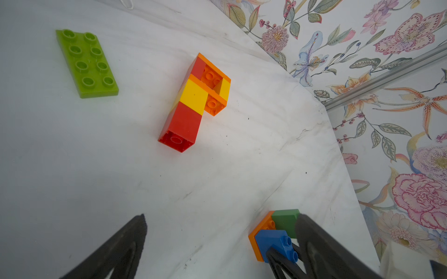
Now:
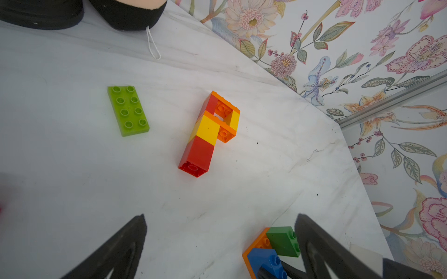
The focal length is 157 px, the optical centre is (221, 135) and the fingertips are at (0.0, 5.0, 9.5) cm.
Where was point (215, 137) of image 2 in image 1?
[202, 108]
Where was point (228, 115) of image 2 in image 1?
[217, 84]
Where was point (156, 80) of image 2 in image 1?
[127, 34]
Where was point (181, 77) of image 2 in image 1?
[160, 35]
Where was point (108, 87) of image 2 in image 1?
[57, 30]
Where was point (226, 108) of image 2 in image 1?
[214, 76]
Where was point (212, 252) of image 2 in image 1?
[201, 235]
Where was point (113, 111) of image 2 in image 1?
[65, 62]
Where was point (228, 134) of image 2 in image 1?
[218, 105]
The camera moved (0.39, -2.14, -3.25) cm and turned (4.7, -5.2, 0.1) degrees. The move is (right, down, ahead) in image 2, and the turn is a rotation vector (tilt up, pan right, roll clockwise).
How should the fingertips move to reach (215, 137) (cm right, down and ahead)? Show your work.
Same point in image 1: (202, 108)
Lens distortion: small
Without the rotation = (202, 108) rotated by (-4.7, 5.2, -0.1) degrees = (216, 121)
Disparity in y = 121 - 137 = -16 px
Pixels from centre = 121 - 135 = -14 px
Depth = (focal length · move down - pixels from centre · move ahead) / disparity = (157 · (-2.14) - (-14) · (-3.25)) / (-16) = (-335.98 - 45.5) / (-16) = -381.48 / (-16) = 23.8 cm
Right of the camera = (x - centre x) · depth / focal length = (215 - 221) · 23.8 / 157 = -0.9 cm
Down from the camera = (y - centre y) · depth / focal length = (137 - 135) · 23.8 / 157 = 0.3 cm
From the fingertips = (right, down, depth) - fingertips = (-0.9, 0.3, 23.8) - (0.0, 5.0, 9.5) = (-0.9, -4.7, 14.3) cm
Is that point where the fingertips would close? no
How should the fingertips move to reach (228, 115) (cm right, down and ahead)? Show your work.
Same point in image 1: (217, 84)
Lens distortion: small, but non-square pixels can throw off triangulation
Depth ≈ 29.2 cm
Right of the camera = (x - centre x) · depth / focal length = (228 - 221) · 29.2 / 157 = 1.3 cm
Down from the camera = (y - centre y) · depth / focal length = (115 - 135) · 29.2 / 157 = -3.7 cm
From the fingertips = (right, down, depth) - fingertips = (1.3, -3.7, 29.2) - (0.0, 5.0, 9.5) = (1.3, -8.7, 19.7) cm
Is that point where the fingertips would close? no
